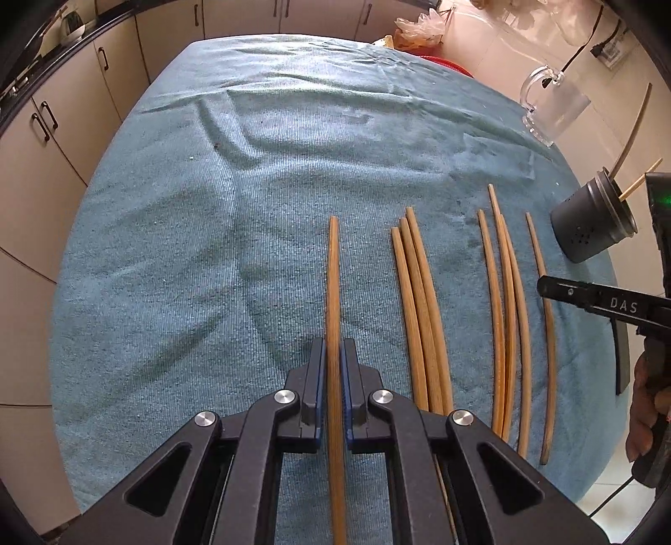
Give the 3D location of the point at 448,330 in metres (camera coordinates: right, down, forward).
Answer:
(0.071, 0.031, 0.145)

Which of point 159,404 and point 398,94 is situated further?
point 398,94

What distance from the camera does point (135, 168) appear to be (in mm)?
138

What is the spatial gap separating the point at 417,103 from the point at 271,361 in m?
0.286

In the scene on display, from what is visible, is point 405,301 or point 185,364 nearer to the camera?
point 185,364

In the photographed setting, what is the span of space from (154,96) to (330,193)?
0.757 feet

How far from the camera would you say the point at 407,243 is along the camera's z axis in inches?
6.10

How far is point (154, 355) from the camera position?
107mm

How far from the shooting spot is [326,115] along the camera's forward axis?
189 millimetres

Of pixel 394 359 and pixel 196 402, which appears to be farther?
pixel 394 359

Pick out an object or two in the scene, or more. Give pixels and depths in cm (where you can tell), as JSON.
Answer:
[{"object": "blue towel", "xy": [210, 235], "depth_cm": 13.5}, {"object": "clear glass mug", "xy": [550, 105]}]

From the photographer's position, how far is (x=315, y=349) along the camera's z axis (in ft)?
0.362

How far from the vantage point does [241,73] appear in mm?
197

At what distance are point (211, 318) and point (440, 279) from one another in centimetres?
13.7

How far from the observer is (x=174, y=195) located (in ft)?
0.453

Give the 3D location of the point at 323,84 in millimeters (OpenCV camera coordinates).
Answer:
(-10, -199, 208)

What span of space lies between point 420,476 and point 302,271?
0.113 metres

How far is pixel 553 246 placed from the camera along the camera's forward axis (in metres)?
0.202
